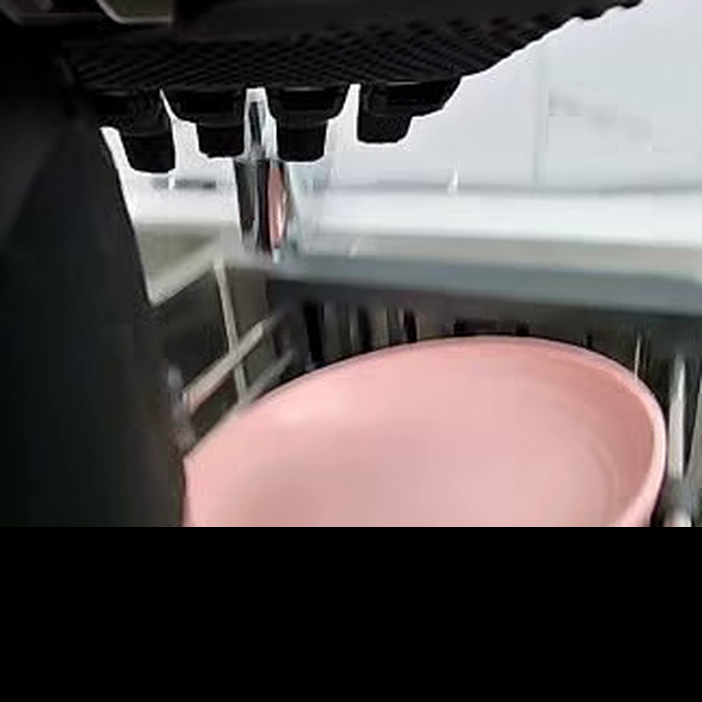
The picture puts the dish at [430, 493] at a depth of 292 mm.
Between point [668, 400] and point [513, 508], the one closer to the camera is point [513, 508].
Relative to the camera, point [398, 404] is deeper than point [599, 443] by 67 mm.
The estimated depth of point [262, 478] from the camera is 320 mm.
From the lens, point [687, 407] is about 309 mm away.
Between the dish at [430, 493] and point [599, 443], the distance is 71 mm.
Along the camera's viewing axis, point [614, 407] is 282 mm out.
